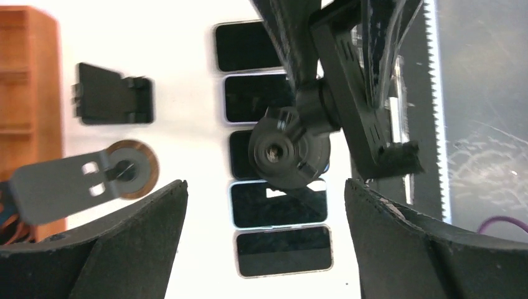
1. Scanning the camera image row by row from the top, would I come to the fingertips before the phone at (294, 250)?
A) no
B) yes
B
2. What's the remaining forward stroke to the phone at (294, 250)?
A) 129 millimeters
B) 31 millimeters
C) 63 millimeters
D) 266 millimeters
C
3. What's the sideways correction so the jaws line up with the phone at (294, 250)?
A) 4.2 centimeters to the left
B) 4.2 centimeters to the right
B
